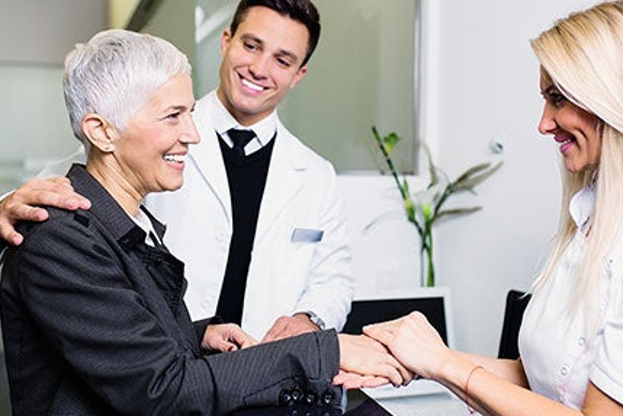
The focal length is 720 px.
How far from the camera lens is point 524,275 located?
2379 millimetres

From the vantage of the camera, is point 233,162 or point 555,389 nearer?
point 555,389

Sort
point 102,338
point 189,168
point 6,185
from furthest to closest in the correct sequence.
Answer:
1. point 6,185
2. point 189,168
3. point 102,338

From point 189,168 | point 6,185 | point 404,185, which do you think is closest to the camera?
point 189,168

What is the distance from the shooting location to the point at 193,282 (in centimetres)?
198

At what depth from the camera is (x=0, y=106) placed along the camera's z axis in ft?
20.1

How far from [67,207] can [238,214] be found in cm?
93

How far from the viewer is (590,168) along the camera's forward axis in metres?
1.29

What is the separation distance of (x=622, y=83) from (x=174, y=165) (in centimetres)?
81

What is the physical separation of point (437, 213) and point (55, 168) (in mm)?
1463

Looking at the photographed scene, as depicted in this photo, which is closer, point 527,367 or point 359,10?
point 527,367

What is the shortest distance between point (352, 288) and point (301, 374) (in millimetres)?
999

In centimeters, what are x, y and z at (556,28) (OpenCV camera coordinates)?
(43, -31, 122)

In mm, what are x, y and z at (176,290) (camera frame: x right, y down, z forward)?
(-243, 148, 1308)

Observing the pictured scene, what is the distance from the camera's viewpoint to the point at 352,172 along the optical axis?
2.94 meters

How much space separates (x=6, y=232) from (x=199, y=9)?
189 centimetres

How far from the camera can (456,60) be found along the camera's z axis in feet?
9.03

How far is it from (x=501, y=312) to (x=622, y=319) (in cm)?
144

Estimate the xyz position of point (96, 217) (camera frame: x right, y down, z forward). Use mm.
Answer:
(-357, 15, 1207)

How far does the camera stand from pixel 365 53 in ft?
9.74

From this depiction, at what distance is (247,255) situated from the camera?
2.08m

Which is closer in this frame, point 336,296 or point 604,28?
point 604,28

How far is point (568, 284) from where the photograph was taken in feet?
4.12
